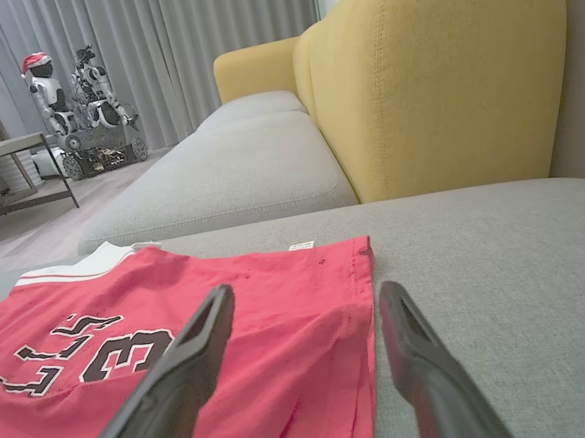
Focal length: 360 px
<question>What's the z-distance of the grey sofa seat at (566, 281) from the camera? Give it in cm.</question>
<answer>25.6 cm</answer>
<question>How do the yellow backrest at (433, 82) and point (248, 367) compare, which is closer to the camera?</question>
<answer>point (248, 367)</answer>
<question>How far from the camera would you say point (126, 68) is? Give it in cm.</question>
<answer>356.5 cm</answer>
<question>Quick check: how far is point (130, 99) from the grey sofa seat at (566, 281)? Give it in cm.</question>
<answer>400.3 cm</answer>
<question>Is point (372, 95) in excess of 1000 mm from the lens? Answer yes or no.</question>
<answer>no</answer>
